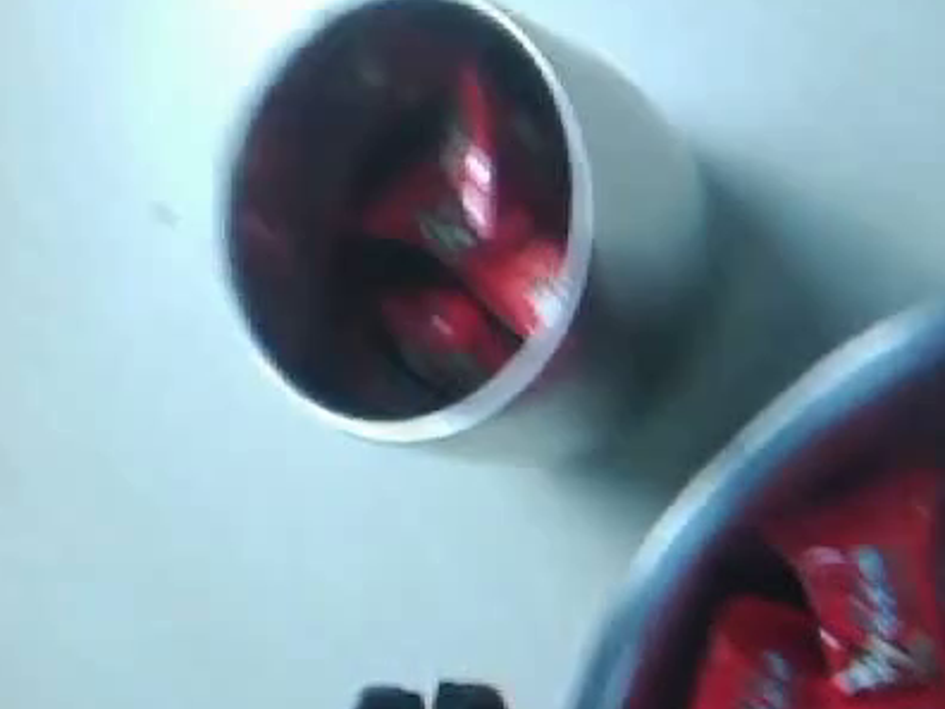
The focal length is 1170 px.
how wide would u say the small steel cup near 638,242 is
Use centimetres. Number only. 8.3
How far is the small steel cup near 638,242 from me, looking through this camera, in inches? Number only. 7.1
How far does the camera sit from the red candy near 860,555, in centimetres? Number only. 20.2
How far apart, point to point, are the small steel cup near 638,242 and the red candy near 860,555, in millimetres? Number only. 68
